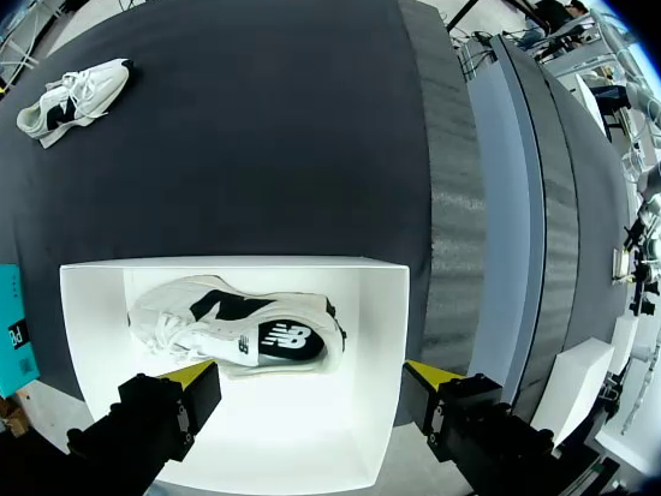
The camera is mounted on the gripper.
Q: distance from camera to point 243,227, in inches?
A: ~13.0 in
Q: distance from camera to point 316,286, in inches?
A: ~13.8 in
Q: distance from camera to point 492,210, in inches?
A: ~16.3 in
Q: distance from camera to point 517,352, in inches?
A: ~19.7 in
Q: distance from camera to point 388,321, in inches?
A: ~10.2 in
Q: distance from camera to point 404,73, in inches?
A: ~14.7 in
